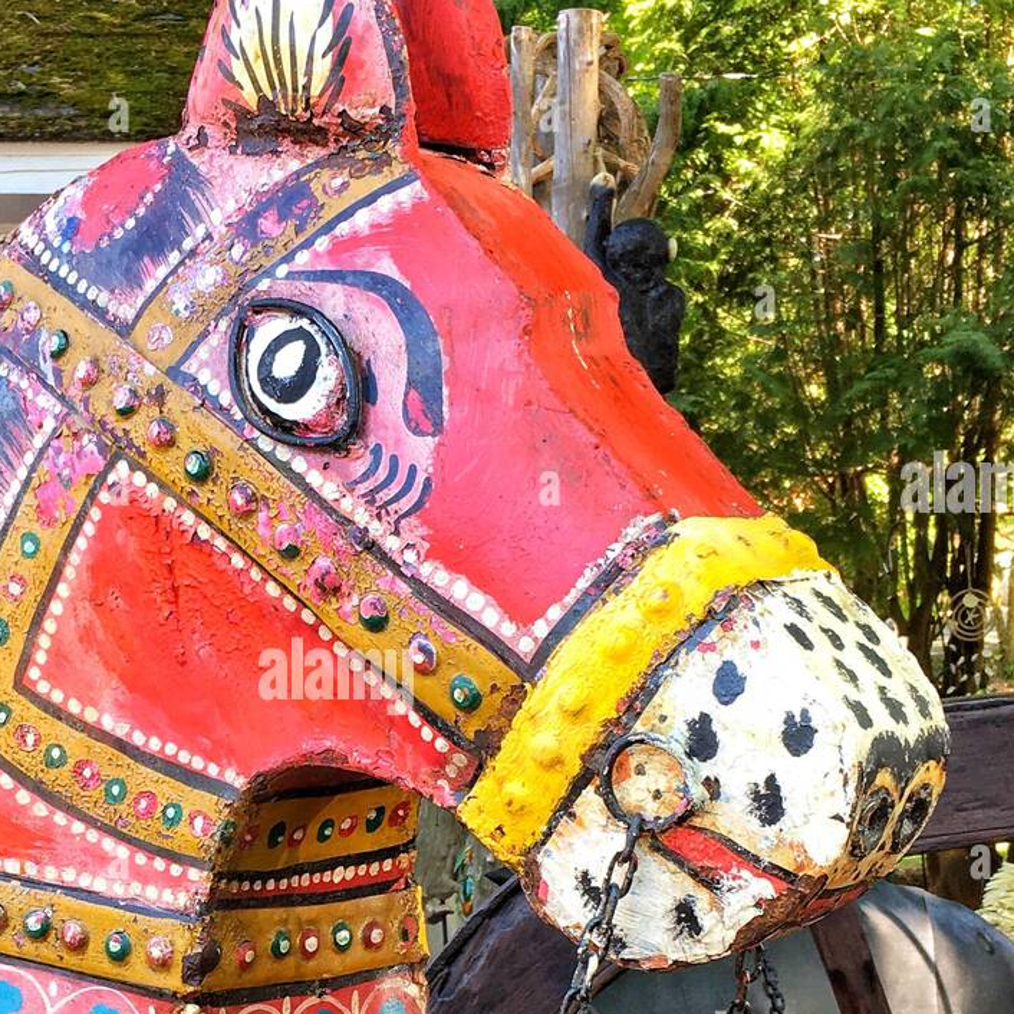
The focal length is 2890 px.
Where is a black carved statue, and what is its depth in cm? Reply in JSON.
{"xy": [638, 282], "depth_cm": 462.9}
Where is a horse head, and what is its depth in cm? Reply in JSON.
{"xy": [244, 747], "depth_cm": 179.2}
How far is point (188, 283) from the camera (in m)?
1.800
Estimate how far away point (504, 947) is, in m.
3.364
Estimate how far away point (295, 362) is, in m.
1.746
